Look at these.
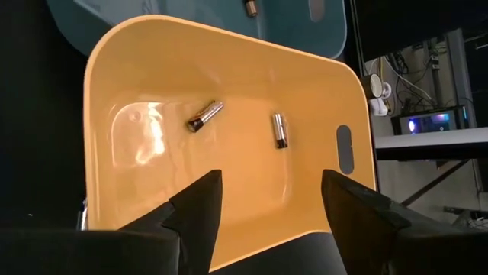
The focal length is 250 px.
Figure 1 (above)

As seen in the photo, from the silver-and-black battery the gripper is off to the left.
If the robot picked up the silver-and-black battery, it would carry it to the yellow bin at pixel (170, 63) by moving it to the left in the frame.
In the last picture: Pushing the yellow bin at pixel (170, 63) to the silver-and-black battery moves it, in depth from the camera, farther
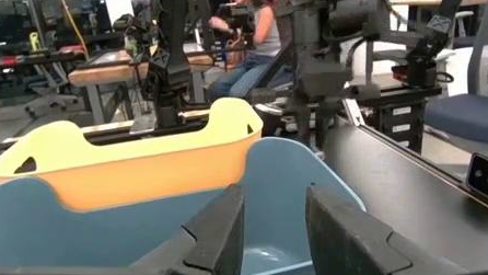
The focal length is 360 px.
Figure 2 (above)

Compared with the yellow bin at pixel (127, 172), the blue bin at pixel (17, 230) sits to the left in the photo.
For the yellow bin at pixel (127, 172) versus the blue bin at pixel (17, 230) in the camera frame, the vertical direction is up.
